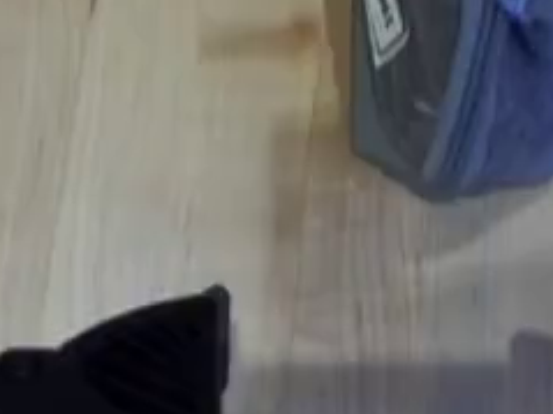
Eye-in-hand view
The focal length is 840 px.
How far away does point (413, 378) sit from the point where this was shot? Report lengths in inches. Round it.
Around 11 inches

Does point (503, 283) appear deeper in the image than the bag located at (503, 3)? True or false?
True

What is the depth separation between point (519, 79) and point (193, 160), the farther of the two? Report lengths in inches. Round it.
Around 2 inches

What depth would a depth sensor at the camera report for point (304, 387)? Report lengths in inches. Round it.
Around 11 inches

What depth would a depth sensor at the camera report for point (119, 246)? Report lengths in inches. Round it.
Around 12 inches

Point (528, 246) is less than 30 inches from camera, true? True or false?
True

